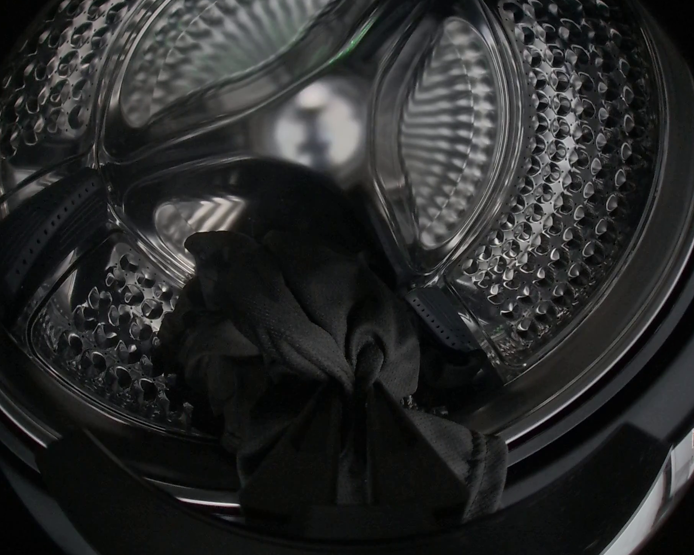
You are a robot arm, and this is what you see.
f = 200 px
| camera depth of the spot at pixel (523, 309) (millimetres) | 185 |
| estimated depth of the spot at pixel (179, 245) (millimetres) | 198 |
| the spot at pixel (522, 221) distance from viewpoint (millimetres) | 196 |
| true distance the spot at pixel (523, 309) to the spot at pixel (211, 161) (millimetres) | 359 |
